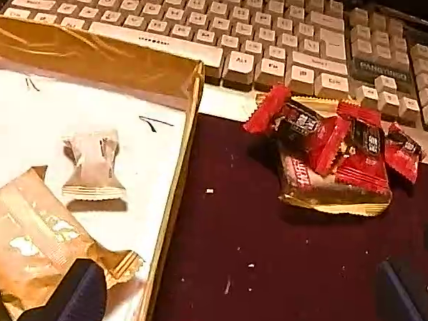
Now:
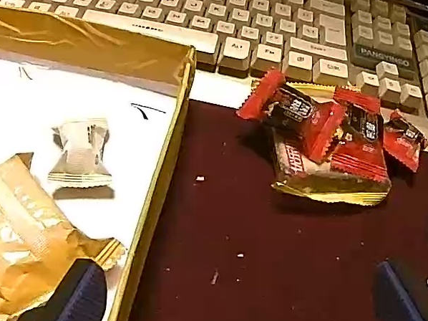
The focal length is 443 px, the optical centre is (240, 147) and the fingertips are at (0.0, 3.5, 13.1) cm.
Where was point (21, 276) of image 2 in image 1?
[42, 288]
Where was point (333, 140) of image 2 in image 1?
[338, 154]
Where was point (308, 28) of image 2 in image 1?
[309, 42]
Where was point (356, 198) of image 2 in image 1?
[360, 209]
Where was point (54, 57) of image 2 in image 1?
[62, 69]
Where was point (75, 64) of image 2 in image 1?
[83, 76]
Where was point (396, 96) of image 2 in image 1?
[395, 109]
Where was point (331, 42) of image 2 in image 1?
[332, 56]
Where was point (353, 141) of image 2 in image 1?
[356, 154]
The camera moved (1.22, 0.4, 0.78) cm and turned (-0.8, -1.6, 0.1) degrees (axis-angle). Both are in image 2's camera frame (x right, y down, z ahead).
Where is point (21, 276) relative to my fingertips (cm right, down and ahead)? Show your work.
Match in image 1: (42, 288)
Lens distortion: too large to triangulate
Depth ≈ 16.3 cm
Right of the camera ≈ -9.1 cm
Down from the camera ≈ 5.4 cm
From the fingertips = (right, down, depth) − fingertips = (-9.1, 5.4, 16.3) − (0.0, 3.5, 13.1) = (-9.1, 1.9, 3.2) cm
Between the fingers? no
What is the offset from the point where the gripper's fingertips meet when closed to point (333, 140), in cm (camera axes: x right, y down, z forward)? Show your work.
Match in image 1: (338, 154)
Lens distortion: small
Without the rotation = (338, 154) rotated by (0.8, 1.6, -0.1) degrees = (351, 148)
Parallax in x = 351 − 333 = 18 px
Pixels from centre = 351 − 240 = 111 px
Depth = (focal length × move right − pixels from centre × move ahead) ÷ parallax = (443 × 1.22 − 111 × 0.78) ÷ 18 = (540.46 − 86.58) ÷ 18 = 453.88 ÷ 18 = 25.2 cm
Right of the camera = (x − centre x) × depth ÷ focal length = (333 − 240) × 25.2 ÷ 443 = 5.3 cm
Down from the camera = (y − centre y) × depth ÷ focal length = (140 − 147) × 25.2 ÷ 443 = -0.4 cm
From the fingertips = (right, down, depth) − fingertips = (5.3, -0.4, 25.2) − (0.0, 3.5, 13.1) = (5.3, -3.9, 12.1) cm
Between the fingers? no
